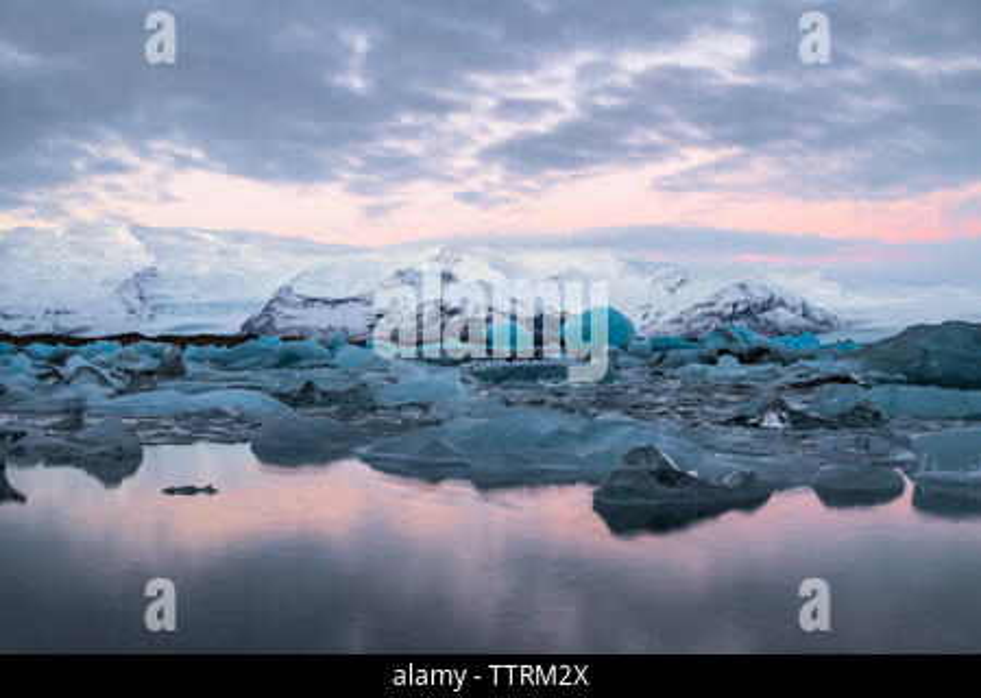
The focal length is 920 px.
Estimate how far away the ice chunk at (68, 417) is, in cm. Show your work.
Edge pixels: (84, 398), (62, 432)
Actual size ≈ 29.9 cm
Apparent size = √((84 - 62)² + (432 - 398)²) = 40 px
Distance from the camera = focal length · actual size / apparent size = 920 · 29.9 / 40 = 687.7 cm
